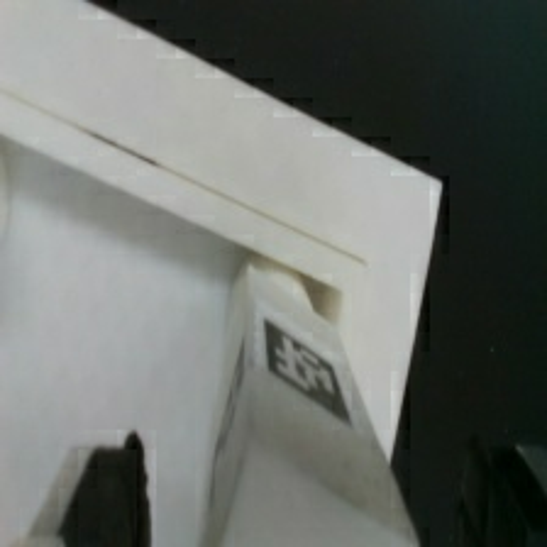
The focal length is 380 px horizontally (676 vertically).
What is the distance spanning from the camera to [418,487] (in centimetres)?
16.7

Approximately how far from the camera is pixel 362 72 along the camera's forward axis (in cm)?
14.8

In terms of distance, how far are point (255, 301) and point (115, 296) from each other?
67 millimetres

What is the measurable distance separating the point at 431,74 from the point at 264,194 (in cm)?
7.3

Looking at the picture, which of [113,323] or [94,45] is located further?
[113,323]

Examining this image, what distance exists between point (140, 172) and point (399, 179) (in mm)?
86

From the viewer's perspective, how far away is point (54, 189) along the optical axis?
0.145 meters

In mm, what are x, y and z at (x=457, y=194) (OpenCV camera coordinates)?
(72, -17, 155)

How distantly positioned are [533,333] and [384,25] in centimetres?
9.6

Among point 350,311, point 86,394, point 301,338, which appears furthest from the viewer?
point 86,394

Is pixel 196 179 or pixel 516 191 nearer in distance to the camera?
pixel 196 179

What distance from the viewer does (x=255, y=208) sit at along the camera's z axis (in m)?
0.129

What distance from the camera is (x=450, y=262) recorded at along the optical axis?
0.158m

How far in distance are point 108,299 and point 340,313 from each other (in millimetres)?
89

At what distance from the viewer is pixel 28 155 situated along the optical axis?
143 mm

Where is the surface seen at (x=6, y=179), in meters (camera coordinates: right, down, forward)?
(-0.100, -0.019, 0.142)

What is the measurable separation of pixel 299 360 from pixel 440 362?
0.088 metres

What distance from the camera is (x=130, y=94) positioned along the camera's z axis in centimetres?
12.4

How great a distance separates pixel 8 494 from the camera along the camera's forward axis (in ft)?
0.514

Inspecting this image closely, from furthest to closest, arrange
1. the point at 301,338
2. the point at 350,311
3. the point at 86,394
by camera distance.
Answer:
the point at 86,394 → the point at 350,311 → the point at 301,338

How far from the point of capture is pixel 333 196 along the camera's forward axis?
0.425ft

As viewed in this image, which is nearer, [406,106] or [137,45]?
[137,45]

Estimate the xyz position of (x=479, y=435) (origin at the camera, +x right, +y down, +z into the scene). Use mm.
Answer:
(87, 40, 167)
